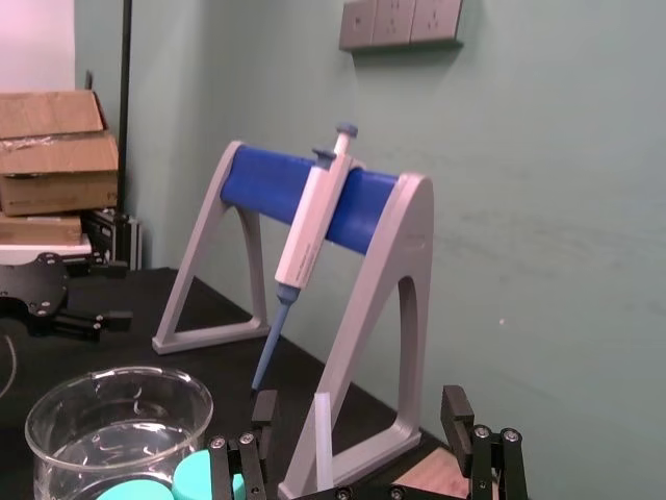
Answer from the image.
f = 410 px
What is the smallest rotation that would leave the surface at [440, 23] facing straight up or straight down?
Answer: about 89 deg
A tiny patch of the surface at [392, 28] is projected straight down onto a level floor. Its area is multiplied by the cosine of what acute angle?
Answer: about 89 deg
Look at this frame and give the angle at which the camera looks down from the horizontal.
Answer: about 14 deg
